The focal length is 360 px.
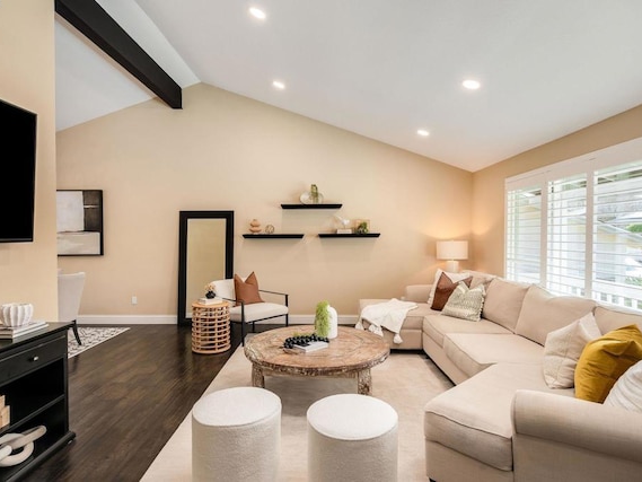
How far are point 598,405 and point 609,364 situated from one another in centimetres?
37

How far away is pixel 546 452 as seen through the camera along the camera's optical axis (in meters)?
1.56

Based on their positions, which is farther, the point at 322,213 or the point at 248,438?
the point at 322,213

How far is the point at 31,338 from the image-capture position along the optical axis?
2.04 m

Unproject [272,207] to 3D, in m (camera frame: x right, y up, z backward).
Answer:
(-0.75, 0.52, -5.47)

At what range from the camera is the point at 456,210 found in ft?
18.2

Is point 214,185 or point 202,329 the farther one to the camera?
point 214,185

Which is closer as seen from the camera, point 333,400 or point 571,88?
point 333,400

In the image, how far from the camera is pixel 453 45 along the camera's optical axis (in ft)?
8.70

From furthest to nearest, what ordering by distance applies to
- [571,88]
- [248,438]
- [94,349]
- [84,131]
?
[84,131], [94,349], [571,88], [248,438]

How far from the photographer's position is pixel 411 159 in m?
5.50

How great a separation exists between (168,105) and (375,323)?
4404 millimetres

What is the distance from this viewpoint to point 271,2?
286cm

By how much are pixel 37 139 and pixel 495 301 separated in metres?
4.23

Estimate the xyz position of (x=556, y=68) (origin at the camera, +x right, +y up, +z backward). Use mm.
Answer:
(1678, 1229, -2559)

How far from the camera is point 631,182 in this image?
2727mm

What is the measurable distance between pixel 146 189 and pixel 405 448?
5.01 metres

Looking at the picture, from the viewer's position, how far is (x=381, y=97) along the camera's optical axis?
12.9 ft

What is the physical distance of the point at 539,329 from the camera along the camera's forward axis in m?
2.97

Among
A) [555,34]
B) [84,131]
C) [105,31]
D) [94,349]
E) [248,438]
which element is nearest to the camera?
[248,438]

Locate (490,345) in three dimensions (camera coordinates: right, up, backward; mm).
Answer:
(1364, -847, -2894)

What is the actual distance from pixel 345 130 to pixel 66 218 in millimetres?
4461

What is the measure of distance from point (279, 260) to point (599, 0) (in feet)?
14.5
